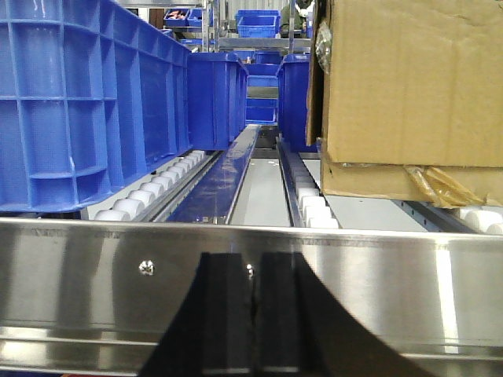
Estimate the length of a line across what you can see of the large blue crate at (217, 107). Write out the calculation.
True span ≈ 17.2 cm
Edge pixels: (217, 53), (217, 149)
Span in the image = 149 − 53 = 96 px
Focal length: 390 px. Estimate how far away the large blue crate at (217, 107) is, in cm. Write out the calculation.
Depth = focal length × true span / span in the image = 390 × 17.2 / 96 = 69.9 cm
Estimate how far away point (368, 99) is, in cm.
35.9
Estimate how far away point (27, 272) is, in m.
0.217
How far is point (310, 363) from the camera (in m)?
0.072
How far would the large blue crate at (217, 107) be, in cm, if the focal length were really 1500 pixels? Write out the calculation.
Depth = focal length × true span / span in the image = 1500 × 17.2 / 96 = 268.8 cm
